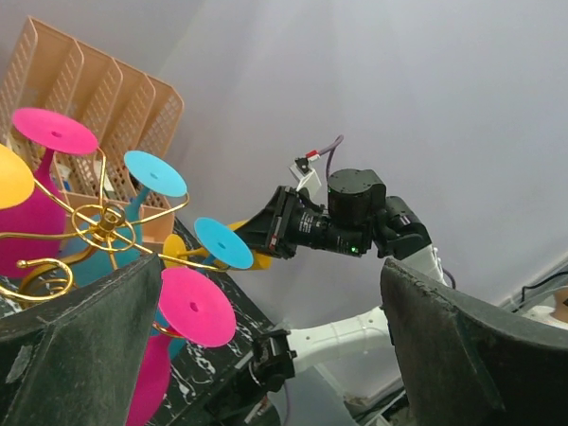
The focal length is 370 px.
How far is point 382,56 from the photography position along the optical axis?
2.623 feet

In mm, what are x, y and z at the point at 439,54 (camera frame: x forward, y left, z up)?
(758, -315, 321)

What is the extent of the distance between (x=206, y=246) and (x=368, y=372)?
2.345 feet

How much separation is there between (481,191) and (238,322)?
1.958ft

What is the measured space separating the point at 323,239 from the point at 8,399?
18.22 inches

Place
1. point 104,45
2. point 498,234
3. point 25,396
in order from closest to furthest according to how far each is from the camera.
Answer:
1. point 25,396
2. point 498,234
3. point 104,45

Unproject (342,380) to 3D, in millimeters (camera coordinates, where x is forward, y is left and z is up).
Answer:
(934, -147, -423)

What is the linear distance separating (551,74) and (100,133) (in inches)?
34.99

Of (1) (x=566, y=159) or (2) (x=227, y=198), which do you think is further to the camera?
(2) (x=227, y=198)

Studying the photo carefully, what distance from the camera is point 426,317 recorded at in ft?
0.340

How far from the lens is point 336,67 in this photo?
841 millimetres

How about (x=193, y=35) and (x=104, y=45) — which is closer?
(x=104, y=45)

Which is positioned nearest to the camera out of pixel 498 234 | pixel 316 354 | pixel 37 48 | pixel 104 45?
pixel 316 354

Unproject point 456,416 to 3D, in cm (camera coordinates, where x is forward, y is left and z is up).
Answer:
(8.7, -4.1, -4.8)

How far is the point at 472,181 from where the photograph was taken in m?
0.769

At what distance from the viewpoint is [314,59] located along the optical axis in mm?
858

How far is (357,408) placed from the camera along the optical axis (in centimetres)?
89.3

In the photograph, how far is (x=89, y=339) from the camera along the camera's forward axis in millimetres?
91

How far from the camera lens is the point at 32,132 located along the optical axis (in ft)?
1.076

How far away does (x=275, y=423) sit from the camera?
70.3cm

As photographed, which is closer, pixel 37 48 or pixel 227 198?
pixel 37 48

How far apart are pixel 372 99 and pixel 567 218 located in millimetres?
448

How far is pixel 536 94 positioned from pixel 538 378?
0.824 meters
